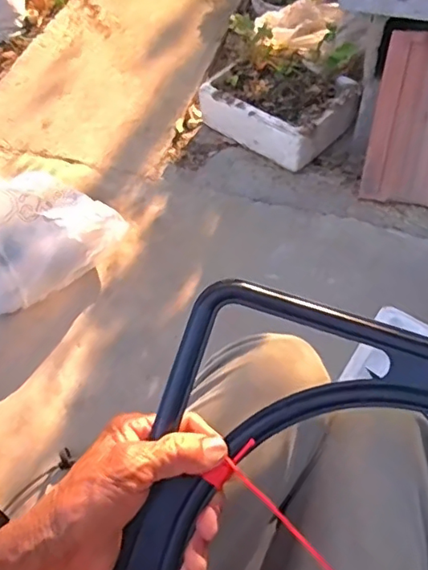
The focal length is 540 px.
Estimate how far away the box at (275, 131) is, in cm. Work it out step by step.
Opposite edges: (198, 100), (356, 114)
Real size ≈ 37.2 cm
Size in the image = √((356 - 198)² + (114 - 100)²) = 159 px
Distance = focal length × real size / size in the image = 540 × 37.2 / 159 = 126.3 cm
